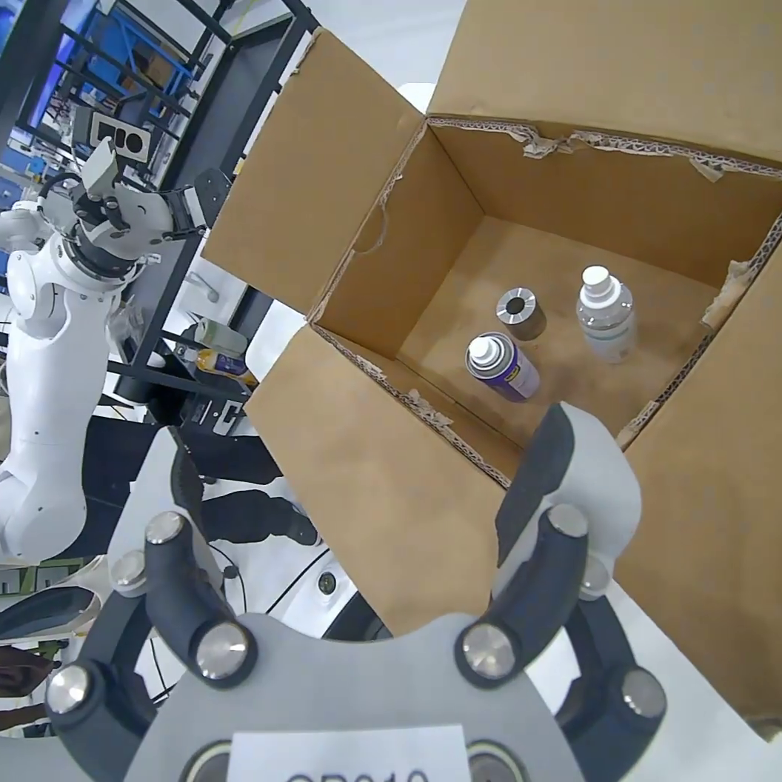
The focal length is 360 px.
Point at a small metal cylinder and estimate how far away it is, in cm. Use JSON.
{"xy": [520, 313], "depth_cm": 35.2}
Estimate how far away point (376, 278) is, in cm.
41.8
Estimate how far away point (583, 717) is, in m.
0.06
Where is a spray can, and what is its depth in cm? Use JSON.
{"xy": [493, 359], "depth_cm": 30.5}
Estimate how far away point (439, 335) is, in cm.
46.9
